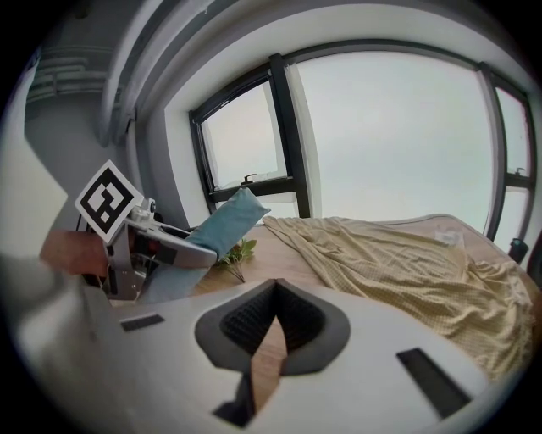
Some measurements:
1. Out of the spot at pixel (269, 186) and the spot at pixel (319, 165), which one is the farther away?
The spot at pixel (269, 186)
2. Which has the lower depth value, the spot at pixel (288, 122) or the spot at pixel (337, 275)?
The spot at pixel (337, 275)
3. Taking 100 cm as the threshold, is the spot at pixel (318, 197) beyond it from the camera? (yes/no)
No
